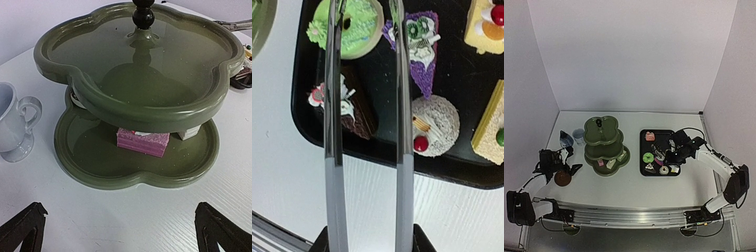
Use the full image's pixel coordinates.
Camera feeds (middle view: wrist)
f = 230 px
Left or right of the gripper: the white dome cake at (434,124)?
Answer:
For the white dome cake at (434,124), it's right.
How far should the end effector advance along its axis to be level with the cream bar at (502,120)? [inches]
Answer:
Approximately 3.1 in.
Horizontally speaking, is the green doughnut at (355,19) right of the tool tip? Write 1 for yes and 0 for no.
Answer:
0
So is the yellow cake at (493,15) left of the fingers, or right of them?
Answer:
Right, I think.
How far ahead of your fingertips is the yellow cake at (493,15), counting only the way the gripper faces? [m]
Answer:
The yellow cake at (493,15): 0.082 m.
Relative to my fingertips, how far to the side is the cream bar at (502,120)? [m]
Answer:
0.102 m to the right.
